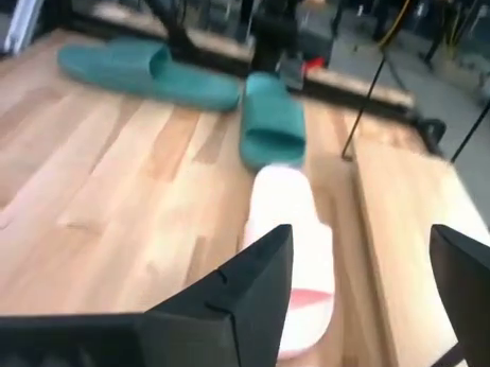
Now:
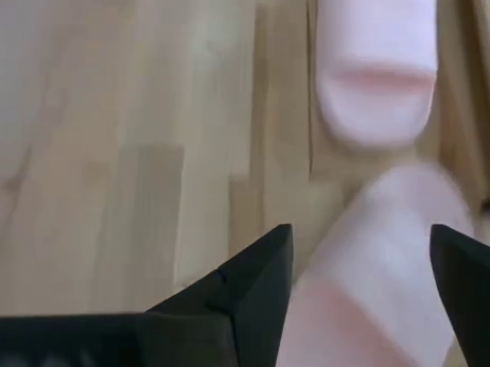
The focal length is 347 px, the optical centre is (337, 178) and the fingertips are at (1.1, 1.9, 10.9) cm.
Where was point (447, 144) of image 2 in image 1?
[349, 356]
